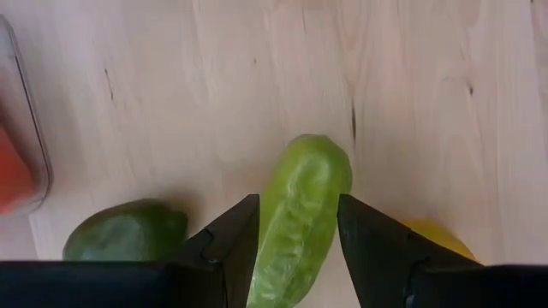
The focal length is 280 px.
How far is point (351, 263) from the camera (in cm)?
9.1
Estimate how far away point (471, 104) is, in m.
0.198
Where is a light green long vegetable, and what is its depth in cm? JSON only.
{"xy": [299, 213], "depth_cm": 14.7}
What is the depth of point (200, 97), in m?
0.193
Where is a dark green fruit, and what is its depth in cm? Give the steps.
Pixel: (128, 231)
Opposite edges: (74, 230), (187, 230)
Size in the image = 187 - 74 = 113 px
Actual size ≈ 6.2 cm
Depth = focal length · actual size / size in the image = 280 · 6.2 / 113 = 15.4 cm
